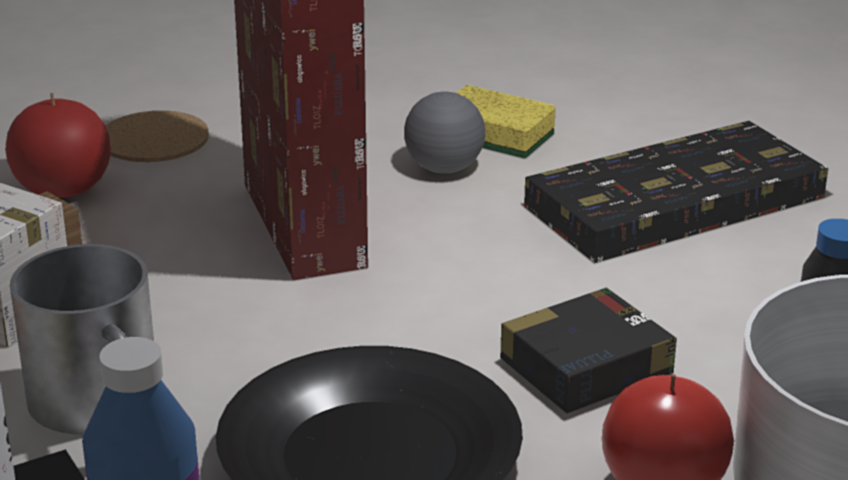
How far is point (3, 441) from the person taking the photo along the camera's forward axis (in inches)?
28.45

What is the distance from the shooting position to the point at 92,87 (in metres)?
1.466

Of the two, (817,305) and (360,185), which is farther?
(360,185)

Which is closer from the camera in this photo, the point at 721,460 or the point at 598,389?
the point at 721,460

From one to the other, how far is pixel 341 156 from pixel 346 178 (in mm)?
18

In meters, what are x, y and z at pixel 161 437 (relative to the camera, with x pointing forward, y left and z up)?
(0.795, 0.130, -0.098)

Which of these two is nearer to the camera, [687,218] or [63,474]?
[63,474]

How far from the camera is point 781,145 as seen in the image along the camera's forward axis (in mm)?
1303

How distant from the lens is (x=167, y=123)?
1.391m

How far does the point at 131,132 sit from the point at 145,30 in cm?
24.1

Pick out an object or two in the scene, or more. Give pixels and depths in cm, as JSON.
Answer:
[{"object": "coaster", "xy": [156, 136], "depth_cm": 136.9}, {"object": "bottle", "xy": [138, 420], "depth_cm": 79.0}]

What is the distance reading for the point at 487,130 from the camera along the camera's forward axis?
1.348 m

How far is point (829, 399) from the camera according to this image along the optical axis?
3.390ft

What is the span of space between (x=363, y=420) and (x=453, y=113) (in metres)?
0.348

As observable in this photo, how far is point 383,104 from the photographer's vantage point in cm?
143.6

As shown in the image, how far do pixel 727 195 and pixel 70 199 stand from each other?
516 mm

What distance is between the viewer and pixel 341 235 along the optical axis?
1164 mm

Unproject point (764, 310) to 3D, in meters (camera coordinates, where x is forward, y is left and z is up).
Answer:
(0.965, -0.205, -0.042)
